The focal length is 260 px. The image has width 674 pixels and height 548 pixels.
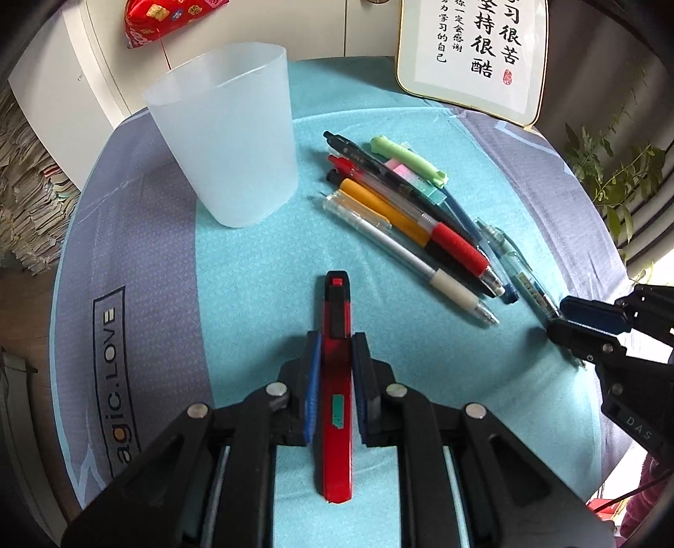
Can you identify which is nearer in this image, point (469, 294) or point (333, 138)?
point (469, 294)

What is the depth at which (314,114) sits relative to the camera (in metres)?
0.205

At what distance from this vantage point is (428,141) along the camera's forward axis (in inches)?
7.72

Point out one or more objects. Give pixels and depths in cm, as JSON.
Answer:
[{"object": "red cutter", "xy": [336, 380], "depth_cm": 11.5}, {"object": "cup", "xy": [228, 139], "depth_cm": 9.6}]

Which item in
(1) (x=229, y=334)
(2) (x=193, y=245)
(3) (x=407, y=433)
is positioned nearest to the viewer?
(3) (x=407, y=433)

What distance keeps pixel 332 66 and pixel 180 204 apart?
10.51 inches

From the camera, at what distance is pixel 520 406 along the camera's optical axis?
0.112 m

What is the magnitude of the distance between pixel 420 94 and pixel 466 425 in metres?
0.300

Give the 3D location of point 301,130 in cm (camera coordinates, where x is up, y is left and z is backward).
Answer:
(12.4, 3.2, -19.5)

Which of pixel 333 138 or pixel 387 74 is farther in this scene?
pixel 387 74

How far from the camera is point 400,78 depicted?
215 millimetres

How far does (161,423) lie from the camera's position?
0.104 m

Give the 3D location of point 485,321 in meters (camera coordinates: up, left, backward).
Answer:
(-0.028, -0.087, -0.134)

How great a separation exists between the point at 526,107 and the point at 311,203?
30.3cm

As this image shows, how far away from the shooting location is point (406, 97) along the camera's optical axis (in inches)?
8.91

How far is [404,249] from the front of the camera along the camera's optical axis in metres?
0.146

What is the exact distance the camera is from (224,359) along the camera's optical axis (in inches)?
4.85

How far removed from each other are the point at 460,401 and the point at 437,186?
0.445 ft
